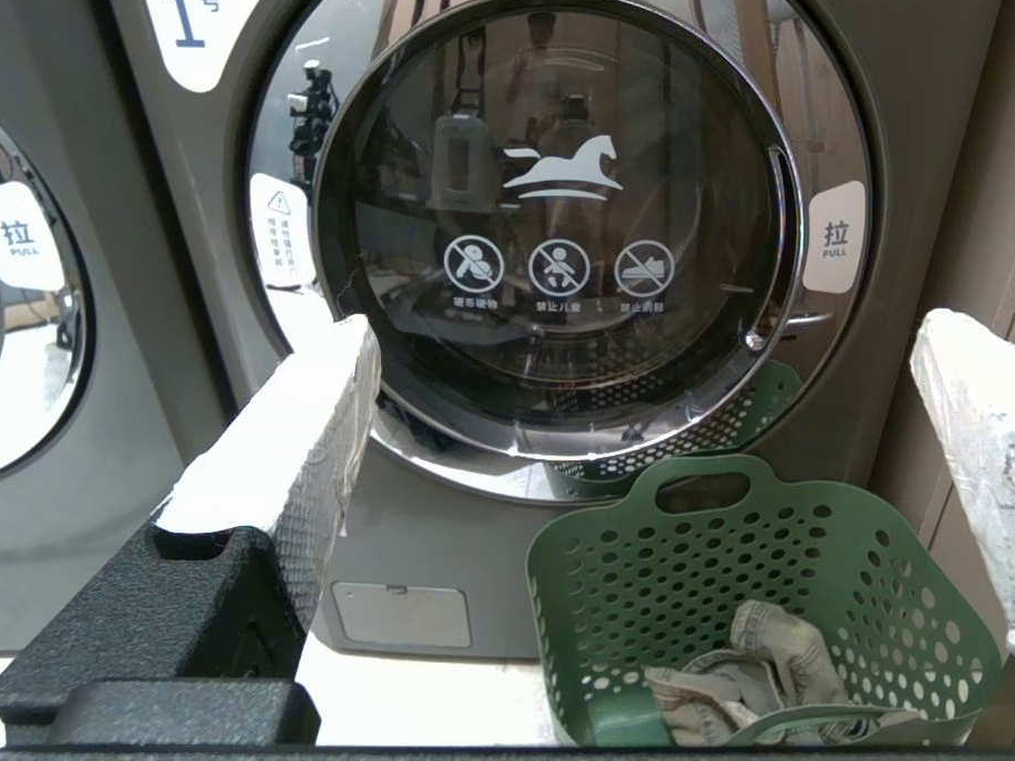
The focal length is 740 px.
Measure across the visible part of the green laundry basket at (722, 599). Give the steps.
Physical size: about 40.9 cm
Opposite edges: (533, 601), (964, 598)
Size in pixels = sqrt((964 - 533)^2 + (601 - 598)^2) = 431 px
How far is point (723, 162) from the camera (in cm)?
59.9
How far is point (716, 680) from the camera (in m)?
0.800
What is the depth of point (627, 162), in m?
0.598
